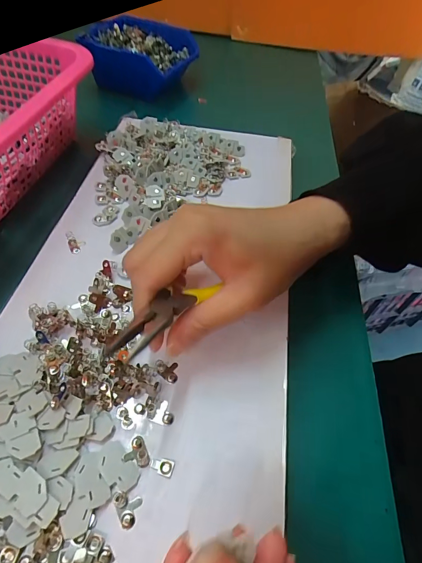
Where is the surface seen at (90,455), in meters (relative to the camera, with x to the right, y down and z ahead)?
(-0.068, 0.097, 0.188)

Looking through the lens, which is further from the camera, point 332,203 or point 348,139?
point 348,139

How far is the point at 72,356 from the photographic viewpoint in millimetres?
219

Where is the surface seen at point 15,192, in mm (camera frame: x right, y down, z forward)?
(-188, -85, 323)

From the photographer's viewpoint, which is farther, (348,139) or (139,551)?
(348,139)

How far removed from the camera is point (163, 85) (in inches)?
17.83

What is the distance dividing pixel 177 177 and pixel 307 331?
7.57 inches

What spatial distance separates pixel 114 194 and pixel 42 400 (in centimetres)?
19.5

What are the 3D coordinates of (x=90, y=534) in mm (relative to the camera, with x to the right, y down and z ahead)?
(-60, 125, 167)

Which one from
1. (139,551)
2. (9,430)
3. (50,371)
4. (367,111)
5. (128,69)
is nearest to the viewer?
(139,551)

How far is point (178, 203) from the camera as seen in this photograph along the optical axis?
1.006 feet

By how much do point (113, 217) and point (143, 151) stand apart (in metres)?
0.097

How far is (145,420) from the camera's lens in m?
0.203

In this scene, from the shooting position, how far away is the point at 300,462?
0.221 meters

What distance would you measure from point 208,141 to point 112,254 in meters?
0.184

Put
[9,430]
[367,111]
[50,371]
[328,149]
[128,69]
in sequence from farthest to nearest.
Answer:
[328,149] → [367,111] → [128,69] → [50,371] → [9,430]

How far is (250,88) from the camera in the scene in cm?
87.6

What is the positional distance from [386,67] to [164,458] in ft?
6.965

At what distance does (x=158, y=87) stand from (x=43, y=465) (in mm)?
454

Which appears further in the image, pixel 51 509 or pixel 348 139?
pixel 348 139

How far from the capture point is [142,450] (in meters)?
0.193

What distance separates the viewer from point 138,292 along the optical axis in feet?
0.614

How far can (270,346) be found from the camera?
23.9 cm
